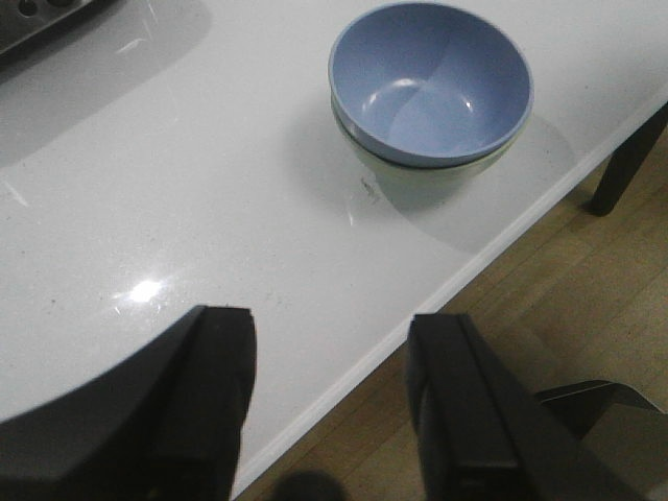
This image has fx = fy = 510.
1. Are the camera and the point at x=40, y=398 more than 5.3 in apart?
yes
2. Estimate the distance from the camera to the point at x=634, y=26. Use a full sentence.
The point at x=634, y=26 lies at roughly 17.0 in from the camera.
3. What's farther from the viewpoint: the point at x=247, y=469 or the point at x=604, y=342? Use a full sentence.
Between the point at x=604, y=342 and the point at x=247, y=469, the one that lies farther from the camera is the point at x=604, y=342.
4. What depth would a depth sensor at the camera report for the point at x=61, y=466? Use a full sentence.
The z-distance from the camera to the point at x=61, y=466 is 2.5 in.
5. What's the front-to-back distance from the point at x=476, y=196 to the point at x=521, y=308, relative to the camera? Use a full sentence.
With the point at x=476, y=196 set to zero depth, the point at x=521, y=308 sits at 28.8 in.
